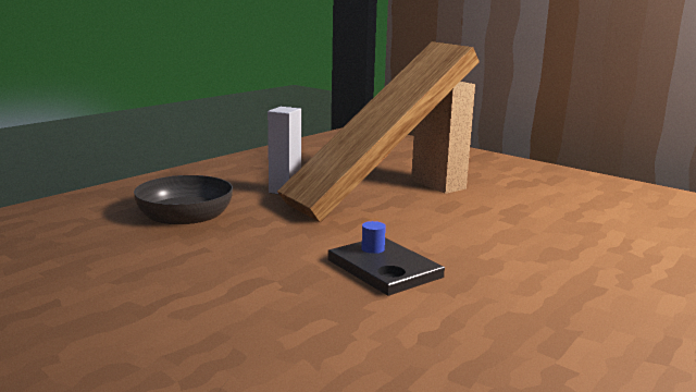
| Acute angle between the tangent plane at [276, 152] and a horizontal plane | 90° |
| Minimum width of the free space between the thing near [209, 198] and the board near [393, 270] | 13.9 cm |
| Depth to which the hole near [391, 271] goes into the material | 0.7 cm |
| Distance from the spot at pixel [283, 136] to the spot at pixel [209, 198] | 10.3 cm |
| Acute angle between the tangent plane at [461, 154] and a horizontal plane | 90° |
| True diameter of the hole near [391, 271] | 2.2 cm |
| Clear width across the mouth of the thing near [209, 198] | 9.4 cm |
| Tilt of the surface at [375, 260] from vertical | 90° |
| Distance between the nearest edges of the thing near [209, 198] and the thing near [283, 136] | 5.3 cm |
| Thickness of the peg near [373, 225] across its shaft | 2.0 cm |
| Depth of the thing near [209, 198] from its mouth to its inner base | 2.1 cm |
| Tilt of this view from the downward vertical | 72° |
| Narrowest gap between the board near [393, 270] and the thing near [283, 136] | 16.4 cm |
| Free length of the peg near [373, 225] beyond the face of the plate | 2.2 cm |
